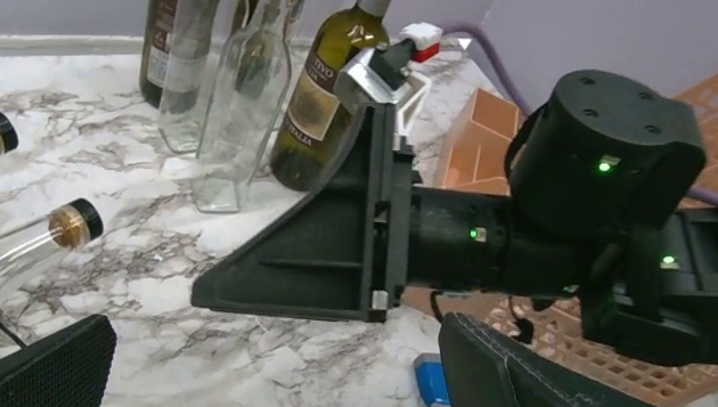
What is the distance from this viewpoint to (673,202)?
0.942ft

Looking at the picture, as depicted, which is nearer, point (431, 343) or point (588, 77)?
point (588, 77)

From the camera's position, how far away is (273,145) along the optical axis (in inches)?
26.51

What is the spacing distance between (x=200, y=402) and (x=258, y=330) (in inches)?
3.64

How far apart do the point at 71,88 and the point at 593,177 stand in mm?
584

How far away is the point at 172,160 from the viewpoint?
2.074ft

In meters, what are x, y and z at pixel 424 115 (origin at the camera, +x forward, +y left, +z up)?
(0.879, -0.094, 0.129)

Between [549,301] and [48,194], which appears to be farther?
[48,194]

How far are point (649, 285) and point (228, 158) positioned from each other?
403 mm

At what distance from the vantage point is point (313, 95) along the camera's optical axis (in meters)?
0.585

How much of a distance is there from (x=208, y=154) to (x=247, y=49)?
0.458 feet

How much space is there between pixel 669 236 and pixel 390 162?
0.519 ft

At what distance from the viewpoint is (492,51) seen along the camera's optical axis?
106.3 centimetres

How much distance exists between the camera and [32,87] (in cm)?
62.0

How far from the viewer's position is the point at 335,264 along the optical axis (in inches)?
10.25

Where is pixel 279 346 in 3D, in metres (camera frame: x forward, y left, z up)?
(0.538, 0.076, -0.137)

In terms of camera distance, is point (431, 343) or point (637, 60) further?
point (637, 60)

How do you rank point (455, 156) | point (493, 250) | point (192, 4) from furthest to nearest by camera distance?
point (455, 156), point (192, 4), point (493, 250)

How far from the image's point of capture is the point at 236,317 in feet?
1.768

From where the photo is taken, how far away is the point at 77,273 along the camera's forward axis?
502 mm

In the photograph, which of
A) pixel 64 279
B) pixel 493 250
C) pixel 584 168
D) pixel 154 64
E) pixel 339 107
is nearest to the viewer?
pixel 584 168

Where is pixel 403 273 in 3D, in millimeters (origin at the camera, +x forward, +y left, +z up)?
(285, -21, -35)

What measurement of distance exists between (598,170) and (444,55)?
786mm
